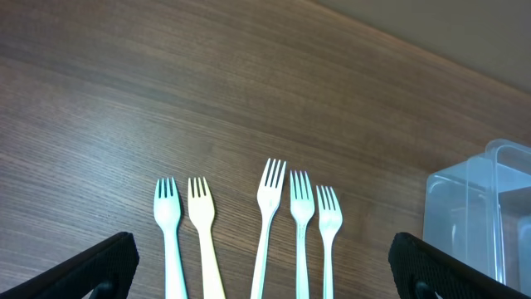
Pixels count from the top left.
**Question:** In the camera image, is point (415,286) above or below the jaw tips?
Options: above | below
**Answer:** below

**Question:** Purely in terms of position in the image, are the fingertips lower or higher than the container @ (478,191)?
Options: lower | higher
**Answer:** lower

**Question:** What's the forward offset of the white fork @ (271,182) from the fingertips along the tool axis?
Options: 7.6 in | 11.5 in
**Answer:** 7.6 in

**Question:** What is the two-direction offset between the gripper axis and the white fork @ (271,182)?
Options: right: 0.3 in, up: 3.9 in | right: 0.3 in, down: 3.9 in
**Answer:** right: 0.3 in, down: 3.9 in

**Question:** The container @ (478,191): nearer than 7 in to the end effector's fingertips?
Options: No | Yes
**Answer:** No

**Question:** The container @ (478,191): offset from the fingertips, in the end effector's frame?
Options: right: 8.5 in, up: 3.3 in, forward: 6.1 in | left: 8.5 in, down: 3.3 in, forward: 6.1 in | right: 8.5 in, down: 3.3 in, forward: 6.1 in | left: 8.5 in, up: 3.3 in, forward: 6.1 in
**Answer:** right: 8.5 in, down: 3.3 in, forward: 6.1 in

